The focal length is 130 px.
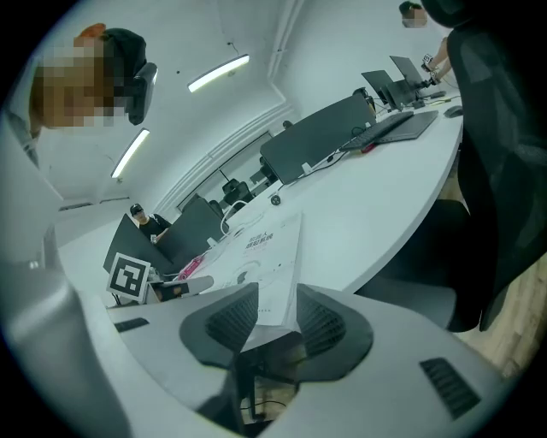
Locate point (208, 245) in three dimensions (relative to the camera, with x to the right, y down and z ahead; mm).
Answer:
(-381, 140, 678)

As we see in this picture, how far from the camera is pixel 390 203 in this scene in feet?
0.540

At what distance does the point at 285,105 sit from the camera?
2632mm

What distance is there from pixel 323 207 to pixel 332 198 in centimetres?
3.3

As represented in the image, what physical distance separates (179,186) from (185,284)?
3.519 meters

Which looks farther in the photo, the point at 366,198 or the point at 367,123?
the point at 367,123

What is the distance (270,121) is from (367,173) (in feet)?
11.859

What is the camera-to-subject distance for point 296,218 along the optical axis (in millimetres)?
300

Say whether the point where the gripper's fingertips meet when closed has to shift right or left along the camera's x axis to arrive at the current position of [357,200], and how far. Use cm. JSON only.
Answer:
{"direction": "right", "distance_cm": 16.6}

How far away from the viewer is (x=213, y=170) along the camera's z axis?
318.7 centimetres

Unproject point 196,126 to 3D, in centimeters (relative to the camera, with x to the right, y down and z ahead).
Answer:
(-189.3, -224.2, 240.7)

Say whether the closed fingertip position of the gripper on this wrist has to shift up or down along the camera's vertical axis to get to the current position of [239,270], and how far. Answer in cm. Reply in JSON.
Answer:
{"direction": "down", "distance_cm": 5.9}

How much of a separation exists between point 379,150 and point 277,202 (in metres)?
0.426

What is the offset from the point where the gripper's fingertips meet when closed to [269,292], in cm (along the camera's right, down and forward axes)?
(-0.1, 4.4, 5.6)

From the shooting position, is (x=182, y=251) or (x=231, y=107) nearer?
(x=182, y=251)

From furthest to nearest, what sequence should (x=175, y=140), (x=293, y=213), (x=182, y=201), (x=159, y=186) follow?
(x=182, y=201) > (x=159, y=186) > (x=175, y=140) > (x=293, y=213)

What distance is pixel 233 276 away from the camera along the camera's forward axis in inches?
10.46

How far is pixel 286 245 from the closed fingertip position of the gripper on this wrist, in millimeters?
130

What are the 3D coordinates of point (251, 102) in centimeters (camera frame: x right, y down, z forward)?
(-58.5, -288.3, 249.9)

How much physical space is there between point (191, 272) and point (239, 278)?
1.676 ft

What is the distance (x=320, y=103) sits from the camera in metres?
2.112

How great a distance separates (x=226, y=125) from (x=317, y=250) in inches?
139.55

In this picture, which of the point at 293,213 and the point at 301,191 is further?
the point at 301,191

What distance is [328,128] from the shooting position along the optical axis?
59.5 centimetres

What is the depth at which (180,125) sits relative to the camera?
2.270 m

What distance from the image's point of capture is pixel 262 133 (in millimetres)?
3176

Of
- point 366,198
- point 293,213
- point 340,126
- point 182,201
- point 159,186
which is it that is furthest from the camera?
point 182,201
